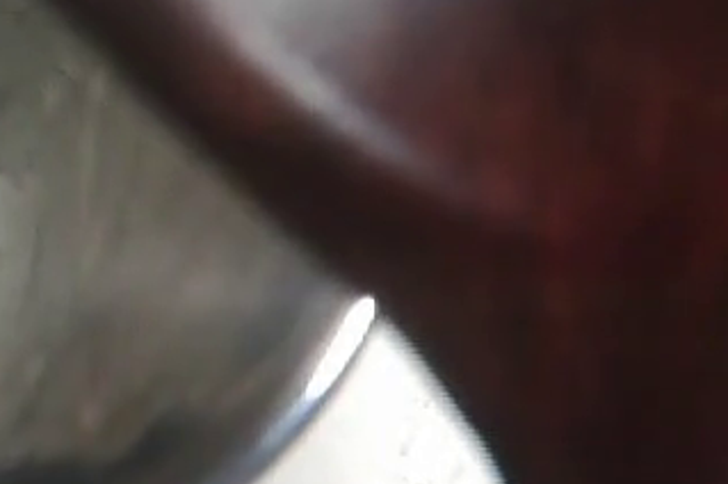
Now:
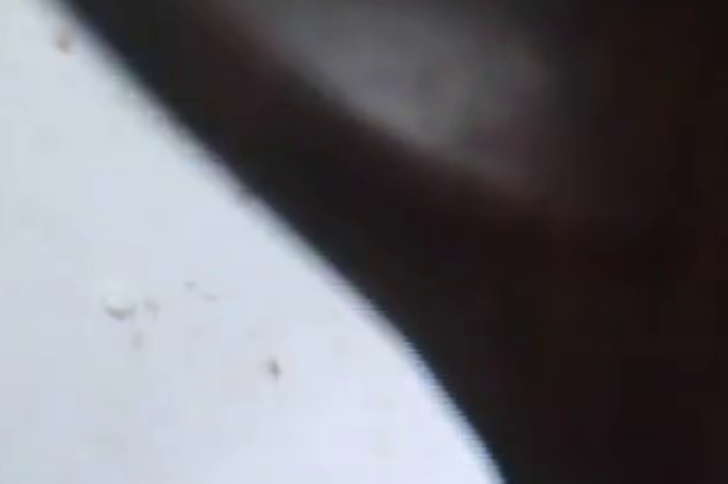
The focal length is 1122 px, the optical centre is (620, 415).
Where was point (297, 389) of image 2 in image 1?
out of view
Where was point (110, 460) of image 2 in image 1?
out of view
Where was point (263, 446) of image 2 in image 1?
out of view
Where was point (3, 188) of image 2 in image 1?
out of view
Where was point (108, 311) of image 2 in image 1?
out of view
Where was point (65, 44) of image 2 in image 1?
out of view
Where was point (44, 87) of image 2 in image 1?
out of view
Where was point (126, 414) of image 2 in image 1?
out of view
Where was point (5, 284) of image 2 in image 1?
out of view
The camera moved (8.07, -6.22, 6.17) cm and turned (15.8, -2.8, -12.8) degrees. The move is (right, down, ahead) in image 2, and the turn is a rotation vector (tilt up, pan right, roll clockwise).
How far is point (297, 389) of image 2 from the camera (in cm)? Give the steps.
In image 1: out of view, so can't triangulate
Depth by eye ≈ 17.7 cm
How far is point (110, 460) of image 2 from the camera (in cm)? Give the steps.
In image 1: out of view, so can't triangulate
Depth by eye ≈ 15.6 cm
